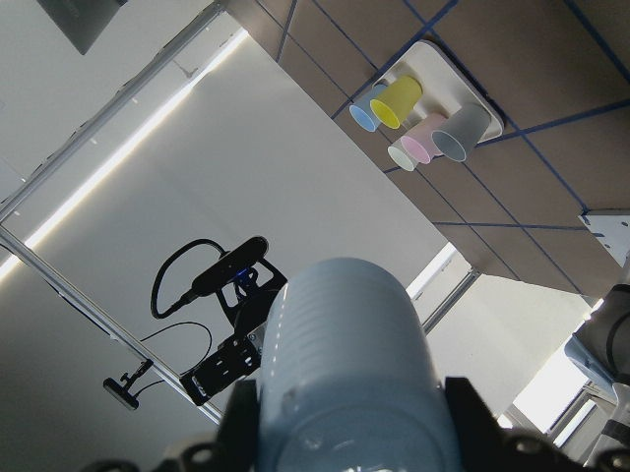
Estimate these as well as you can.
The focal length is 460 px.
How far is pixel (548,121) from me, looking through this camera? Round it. 0.7 m.
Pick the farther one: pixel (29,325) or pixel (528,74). Pixel (29,325).
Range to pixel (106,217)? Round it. 2.3 m.
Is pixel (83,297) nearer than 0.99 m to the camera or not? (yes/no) No.
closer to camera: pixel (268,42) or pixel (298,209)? Pixel (268,42).
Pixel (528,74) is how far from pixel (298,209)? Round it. 1.9 m.
